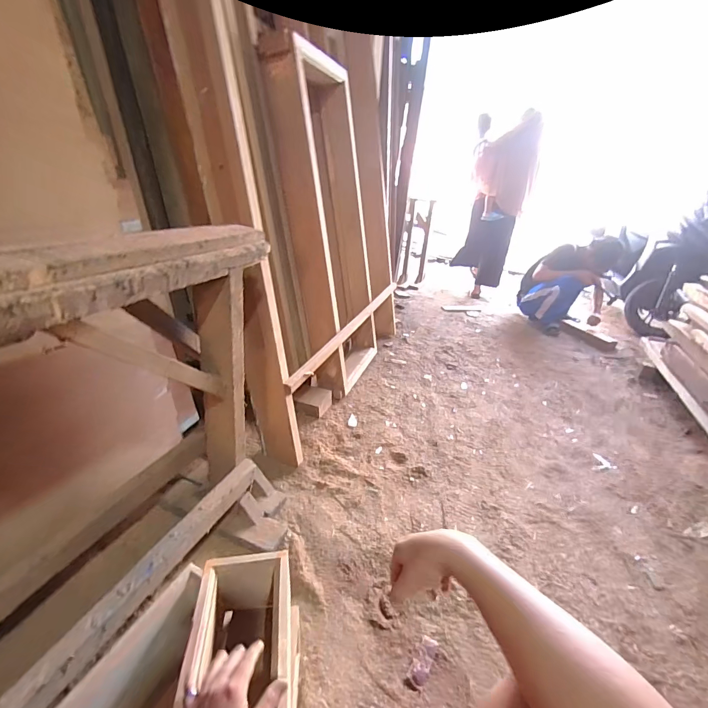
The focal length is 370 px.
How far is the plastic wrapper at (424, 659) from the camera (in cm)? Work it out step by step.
Opposite edges: (432, 638), (413, 688)
Actual size ~ 11.7 cm
Size in the image = sqrt((432 - 413)**2 + (688 - 638)**2) = 53 px
Distance = focal length * actual size / size in the image = 370 * 11.7 / 53 = 81.7 cm
